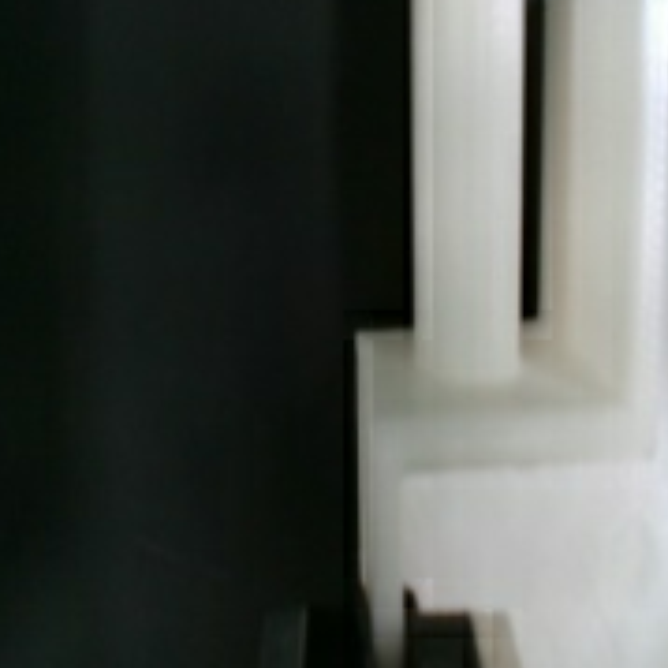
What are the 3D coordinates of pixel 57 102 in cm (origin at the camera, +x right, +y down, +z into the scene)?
(-4.3, -2.0, 9.3)

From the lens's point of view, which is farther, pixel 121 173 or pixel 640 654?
pixel 640 654

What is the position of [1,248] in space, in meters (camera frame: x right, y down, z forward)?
(-0.053, -0.008, 0.095)

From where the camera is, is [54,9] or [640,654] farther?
[640,654]

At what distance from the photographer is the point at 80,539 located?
102 mm

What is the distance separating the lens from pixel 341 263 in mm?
97

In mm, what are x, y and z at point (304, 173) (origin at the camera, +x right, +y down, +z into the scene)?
(-5, -15, 95)

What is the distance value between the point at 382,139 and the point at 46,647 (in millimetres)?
76

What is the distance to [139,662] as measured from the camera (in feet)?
0.343

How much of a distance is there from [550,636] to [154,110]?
0.095 metres

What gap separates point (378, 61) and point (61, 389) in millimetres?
60

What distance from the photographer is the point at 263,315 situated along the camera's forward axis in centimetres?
9.7

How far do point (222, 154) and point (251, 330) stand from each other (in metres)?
0.017

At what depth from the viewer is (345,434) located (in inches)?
4.03

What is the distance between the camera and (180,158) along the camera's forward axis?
0.094m

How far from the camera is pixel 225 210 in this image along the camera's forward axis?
0.312ft

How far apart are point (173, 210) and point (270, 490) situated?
31 mm

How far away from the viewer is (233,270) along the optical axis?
3.79 inches

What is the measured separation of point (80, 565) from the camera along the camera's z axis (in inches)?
4.02
